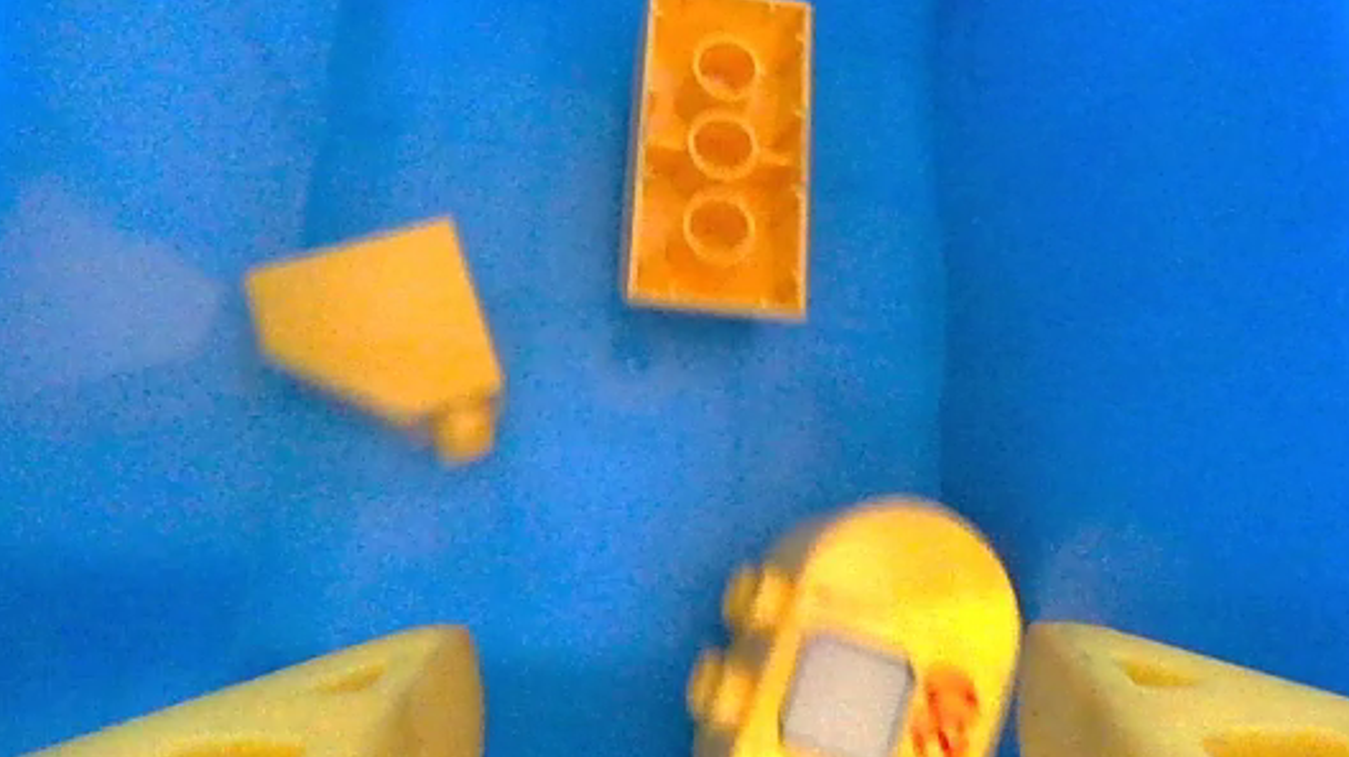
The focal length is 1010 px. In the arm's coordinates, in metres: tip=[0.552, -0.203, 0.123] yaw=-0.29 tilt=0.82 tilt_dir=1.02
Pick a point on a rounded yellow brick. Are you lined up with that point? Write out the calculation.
Rounded yellow brick: at (858, 702)
Going straight down, the gripper lands at: (609, 662)
Offset right in the picture: about 0.034 m
Offset up in the picture: about -0.006 m
Picture right, in the arm's axes = (cos(yaw), sin(yaw)) = (cos(-0.29), sin(-0.29)) = (0.958, -0.286)
Picture up, in the arm's axes = (-sin(yaw), cos(yaw)) = (0.286, 0.958)
Move = offset right * picture right + offset up * picture up = 0.034 * (0.958, -0.286) + (-0.006) * (0.286, 0.958) = (0.031, -0.015) m
Target = tip + move = (0.552, -0.203) + (0.031, -0.015) = (0.583, -0.218) m
Length of the move = sqrt(0.031^2 + (-0.015)^2) = 0.034 m
Lined up (within 0.02 m)? 0.034 >= 0.02, so no
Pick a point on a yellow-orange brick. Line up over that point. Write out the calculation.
Yellow-orange brick: at (717, 146)
Going straight down, the gripper lands at: (609, 662)
Offset right in the picture: about 0.013 m
Offset up in the picture: about 0.092 m
Picture right, in the arm's axes = (cos(yaw), sin(yaw)) = (cos(-0.29), sin(-0.29)) = (0.958, -0.286)
Picture up, in the arm's axes = (-sin(yaw), cos(yaw)) = (0.286, 0.958)
Move = offset right * picture right + offset up * picture up = 0.013 * (0.958, -0.286) + 0.092 * (0.286, 0.958) = (0.039, 0.084) m
Target = tip + move = (0.552, -0.203) + (0.039, 0.084) = (0.591, -0.119) m
Length of the move = sqrt(0.039^2 + 0.084^2) = 0.093 m
Already lined up (within 0.02 m)? 0.093 >= 0.02, so no
